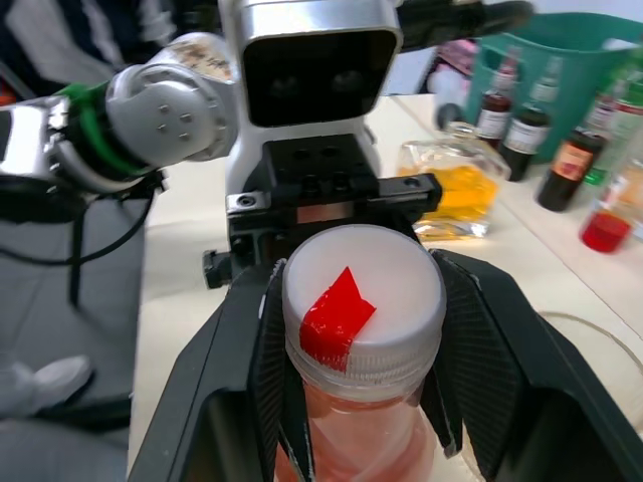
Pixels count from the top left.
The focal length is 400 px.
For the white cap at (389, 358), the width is 3.2 centimeters.
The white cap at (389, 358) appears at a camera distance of 7.4 centimeters.
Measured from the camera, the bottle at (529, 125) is 45.2 centimeters away.
